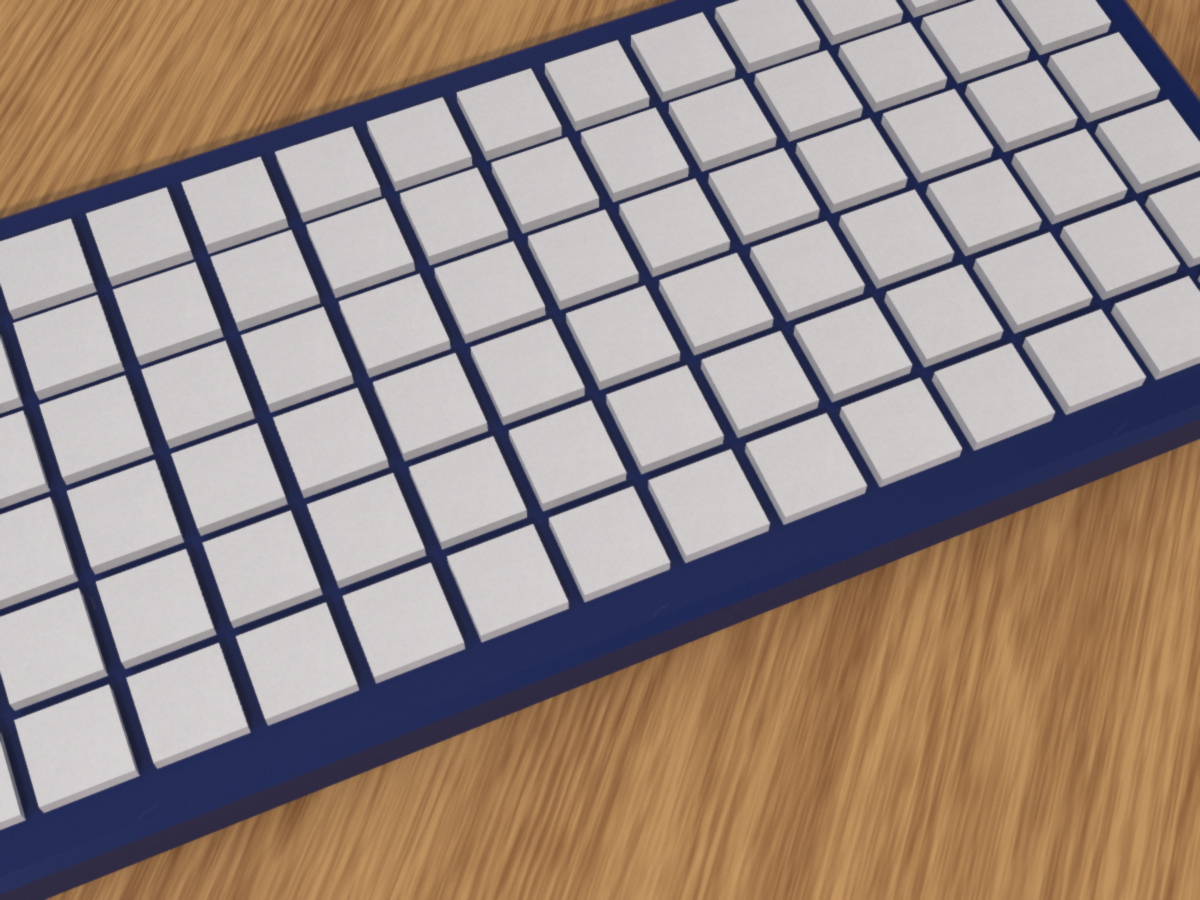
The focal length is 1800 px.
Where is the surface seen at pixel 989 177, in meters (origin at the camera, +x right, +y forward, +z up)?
(0.076, 0.349, 0.053)

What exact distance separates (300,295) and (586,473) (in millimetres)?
65

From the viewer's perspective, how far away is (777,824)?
305mm

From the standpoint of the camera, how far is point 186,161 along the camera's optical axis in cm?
35.4

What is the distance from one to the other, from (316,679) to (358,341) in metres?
0.066

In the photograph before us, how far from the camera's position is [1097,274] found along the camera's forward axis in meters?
0.338

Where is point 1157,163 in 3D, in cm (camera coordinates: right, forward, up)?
(10.9, 35.1, 5.6)

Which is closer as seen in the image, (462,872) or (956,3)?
(462,872)

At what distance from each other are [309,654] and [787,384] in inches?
3.86

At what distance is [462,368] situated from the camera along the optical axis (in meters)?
0.332

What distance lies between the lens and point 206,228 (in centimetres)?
34.3

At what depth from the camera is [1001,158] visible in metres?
0.355

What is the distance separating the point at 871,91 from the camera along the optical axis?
359 mm

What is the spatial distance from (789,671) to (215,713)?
0.326ft

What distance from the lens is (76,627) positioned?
0.303 m

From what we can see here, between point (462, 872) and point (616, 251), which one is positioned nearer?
point (462, 872)

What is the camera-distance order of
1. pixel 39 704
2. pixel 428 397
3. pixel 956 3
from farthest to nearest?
pixel 956 3, pixel 428 397, pixel 39 704

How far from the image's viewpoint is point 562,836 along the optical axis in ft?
0.996

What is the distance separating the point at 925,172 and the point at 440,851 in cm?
15.9

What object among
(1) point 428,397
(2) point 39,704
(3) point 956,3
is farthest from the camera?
(3) point 956,3

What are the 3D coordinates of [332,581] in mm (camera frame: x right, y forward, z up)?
(-46, 311, -23)

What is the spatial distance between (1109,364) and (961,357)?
0.027m

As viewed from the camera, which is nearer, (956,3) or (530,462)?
(530,462)
